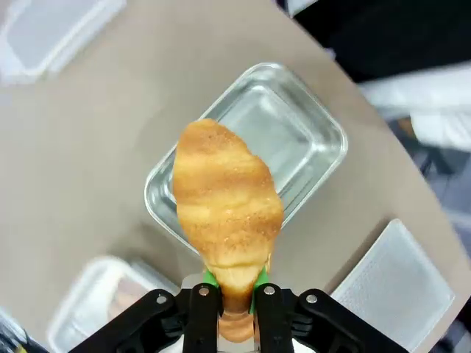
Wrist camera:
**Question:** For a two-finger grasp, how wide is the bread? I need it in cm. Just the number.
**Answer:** 4.4

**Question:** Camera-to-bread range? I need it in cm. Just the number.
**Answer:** 10.8

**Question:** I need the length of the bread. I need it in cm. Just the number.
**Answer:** 7.1

